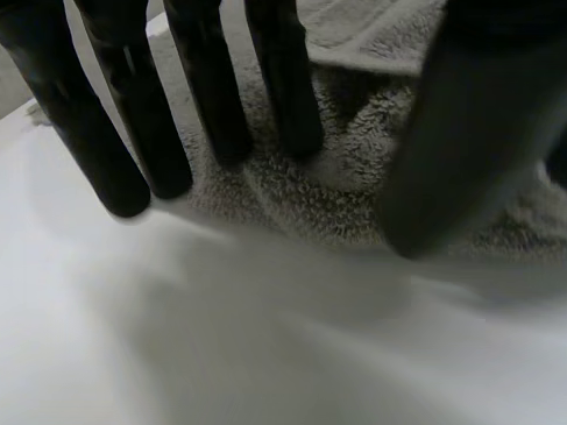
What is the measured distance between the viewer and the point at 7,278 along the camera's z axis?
0.239 m

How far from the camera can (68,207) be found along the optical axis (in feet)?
0.909

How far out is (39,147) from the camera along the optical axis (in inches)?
15.46

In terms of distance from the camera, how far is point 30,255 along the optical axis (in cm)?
24.9

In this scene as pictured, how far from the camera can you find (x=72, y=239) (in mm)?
246
